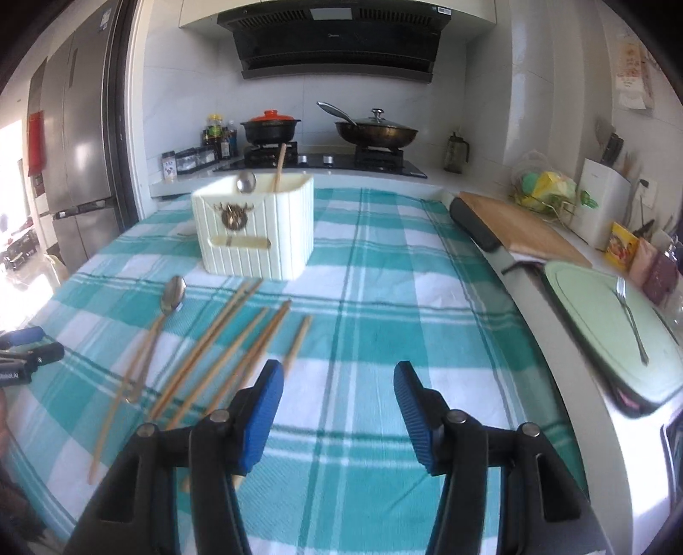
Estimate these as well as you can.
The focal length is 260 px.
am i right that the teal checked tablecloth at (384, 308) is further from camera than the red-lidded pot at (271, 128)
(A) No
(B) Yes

A

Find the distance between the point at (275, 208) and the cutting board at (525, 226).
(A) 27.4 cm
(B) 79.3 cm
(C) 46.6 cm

C

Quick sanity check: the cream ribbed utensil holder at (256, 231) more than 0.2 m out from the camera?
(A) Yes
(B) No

A

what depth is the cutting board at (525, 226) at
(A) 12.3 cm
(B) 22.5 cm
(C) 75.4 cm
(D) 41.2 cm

D

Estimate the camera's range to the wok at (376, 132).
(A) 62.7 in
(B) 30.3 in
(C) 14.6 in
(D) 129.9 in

B

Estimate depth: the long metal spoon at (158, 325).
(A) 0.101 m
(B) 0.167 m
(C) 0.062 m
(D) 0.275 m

D

